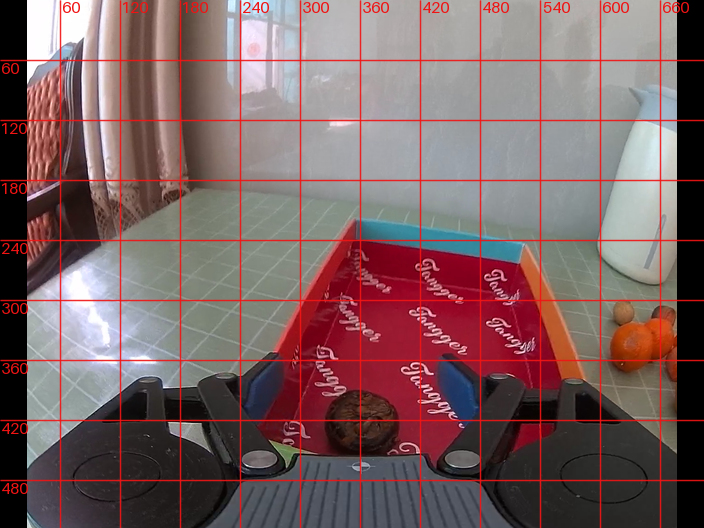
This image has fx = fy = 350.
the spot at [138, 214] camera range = 57 centimetres.
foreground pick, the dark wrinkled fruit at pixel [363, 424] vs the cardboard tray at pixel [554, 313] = The dark wrinkled fruit.
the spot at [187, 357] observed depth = 24 centimetres.
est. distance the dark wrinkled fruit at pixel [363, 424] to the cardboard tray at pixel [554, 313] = 15 centimetres.
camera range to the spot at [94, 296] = 29 centimetres.
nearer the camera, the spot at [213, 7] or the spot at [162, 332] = The spot at [162, 332].
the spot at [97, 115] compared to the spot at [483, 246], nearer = The spot at [483, 246].
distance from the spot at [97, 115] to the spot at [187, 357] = 54 centimetres.
